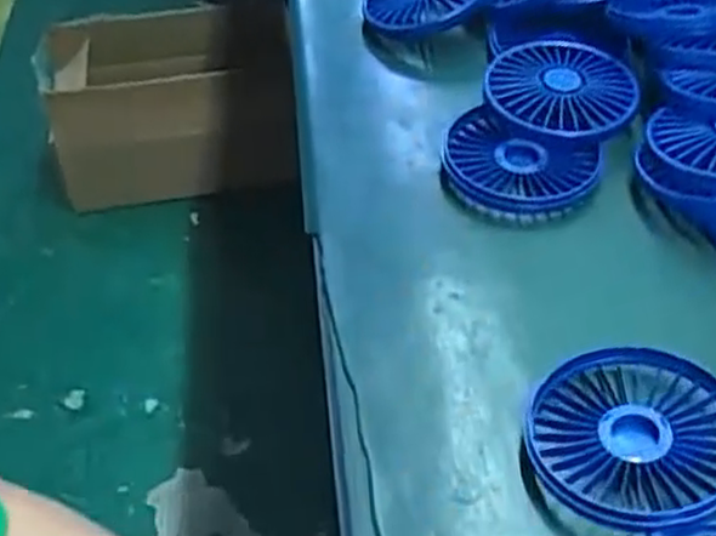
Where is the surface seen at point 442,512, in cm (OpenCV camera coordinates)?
(3.4, 9.7, 34.9)

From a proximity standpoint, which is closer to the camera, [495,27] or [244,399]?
[495,27]

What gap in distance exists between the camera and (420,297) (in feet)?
1.427

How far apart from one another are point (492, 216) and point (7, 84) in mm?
1229

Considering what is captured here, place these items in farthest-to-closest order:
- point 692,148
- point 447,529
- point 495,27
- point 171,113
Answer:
point 171,113
point 495,27
point 692,148
point 447,529

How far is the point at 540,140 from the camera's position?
47.6cm

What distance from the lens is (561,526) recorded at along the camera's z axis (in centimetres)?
35.0

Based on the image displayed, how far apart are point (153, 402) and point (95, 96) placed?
0.441 m

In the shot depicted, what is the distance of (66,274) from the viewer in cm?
130.9

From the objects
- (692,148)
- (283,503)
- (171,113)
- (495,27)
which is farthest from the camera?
(171,113)

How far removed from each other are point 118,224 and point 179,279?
0.139 m

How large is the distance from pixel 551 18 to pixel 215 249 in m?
0.881

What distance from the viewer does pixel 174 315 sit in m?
1.280

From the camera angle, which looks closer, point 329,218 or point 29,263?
point 329,218

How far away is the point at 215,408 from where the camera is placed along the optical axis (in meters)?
1.155

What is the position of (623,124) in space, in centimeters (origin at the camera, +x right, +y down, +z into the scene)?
(14.9, -8.0, 47.9)

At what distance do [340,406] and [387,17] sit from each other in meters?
0.286

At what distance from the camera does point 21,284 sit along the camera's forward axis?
1.301 meters

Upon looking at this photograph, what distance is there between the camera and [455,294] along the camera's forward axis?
43.2 centimetres

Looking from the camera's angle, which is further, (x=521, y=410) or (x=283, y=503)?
(x=283, y=503)

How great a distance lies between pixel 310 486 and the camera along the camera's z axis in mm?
1094

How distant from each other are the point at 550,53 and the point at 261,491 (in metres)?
0.776

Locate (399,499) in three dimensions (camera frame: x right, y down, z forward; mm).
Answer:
(17, 93, 355)
